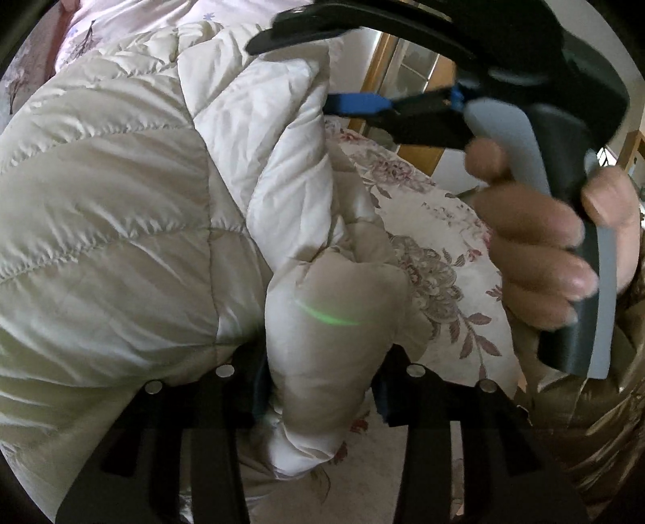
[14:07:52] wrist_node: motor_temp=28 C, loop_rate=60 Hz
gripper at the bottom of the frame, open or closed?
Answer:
Open, around the bunched fabric
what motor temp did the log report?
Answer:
28 C
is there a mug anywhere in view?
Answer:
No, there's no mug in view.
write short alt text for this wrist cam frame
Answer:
A gripper's black jaws are around a bunched part of a cream quilted item above floral fabric, with a hand holding another gripper tool at right.
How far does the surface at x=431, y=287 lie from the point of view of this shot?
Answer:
9.1 inches.
